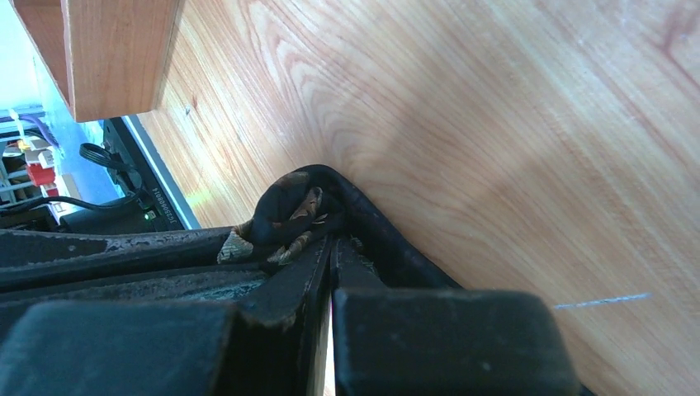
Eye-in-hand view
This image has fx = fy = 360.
From the lens, the surface at (162, 214) is about 0.287m away.
A straight line from the surface at (82, 46) to the surface at (436, 115) would be 0.180m long.
Relative to the camera, the surface at (210, 143) is deeper than the surface at (582, 336) by 0.111m.
Ranking the surface at (82, 46) and the surface at (436, 115) by depth, the farther comes out as the surface at (82, 46).
Seen from the camera, the surface at (387, 92) lies at a depth of 0.117m.
